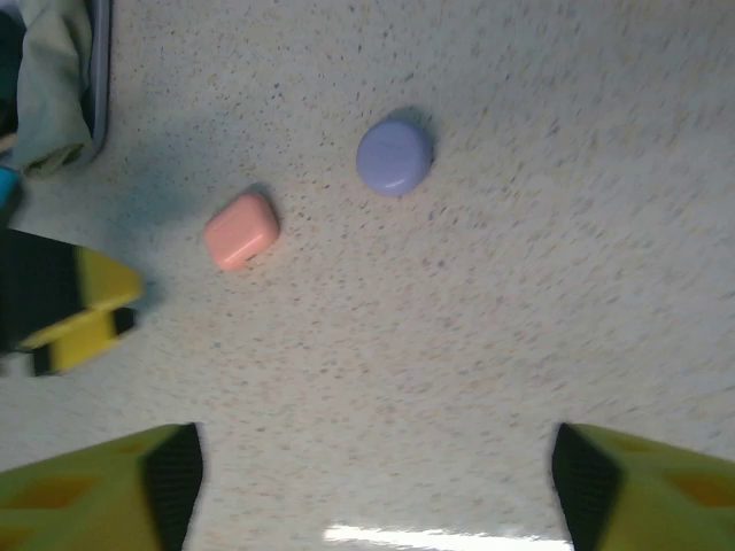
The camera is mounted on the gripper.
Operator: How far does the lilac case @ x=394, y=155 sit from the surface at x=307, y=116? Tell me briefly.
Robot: Roughly 4 inches.
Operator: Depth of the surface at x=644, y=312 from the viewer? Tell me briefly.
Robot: It's 9 inches away.
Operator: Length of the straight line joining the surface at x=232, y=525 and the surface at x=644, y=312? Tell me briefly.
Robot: They're about 13 inches apart.
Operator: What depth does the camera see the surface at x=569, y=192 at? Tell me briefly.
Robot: Depth: 10 inches.
